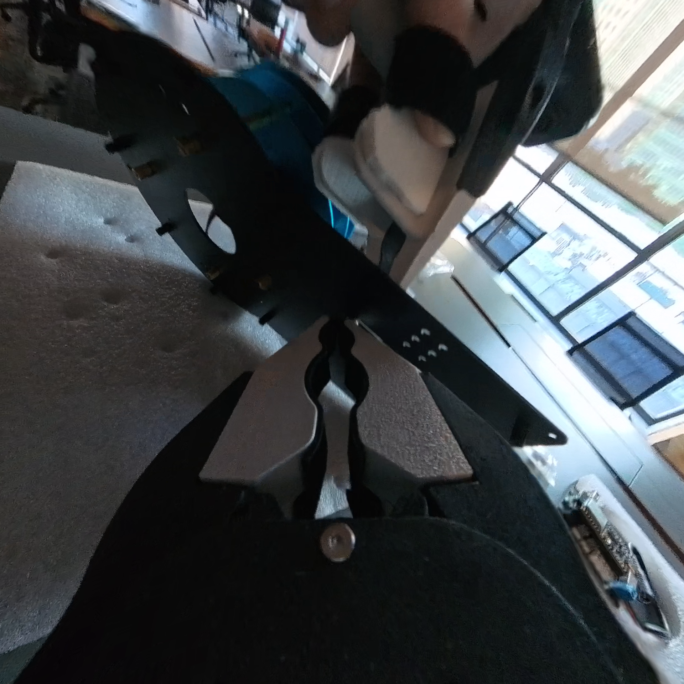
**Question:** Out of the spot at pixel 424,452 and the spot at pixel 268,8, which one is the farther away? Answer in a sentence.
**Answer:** That would be the spot at pixel 268,8.

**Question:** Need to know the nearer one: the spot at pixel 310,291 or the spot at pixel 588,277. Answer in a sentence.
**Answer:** The spot at pixel 310,291 sits closer.

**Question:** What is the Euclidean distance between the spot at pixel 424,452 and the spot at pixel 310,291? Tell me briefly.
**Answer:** About 0.108 m, straight-line.

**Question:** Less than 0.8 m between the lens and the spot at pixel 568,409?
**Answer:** yes

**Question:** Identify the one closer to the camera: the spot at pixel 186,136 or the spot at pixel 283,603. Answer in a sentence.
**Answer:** It's the spot at pixel 283,603.

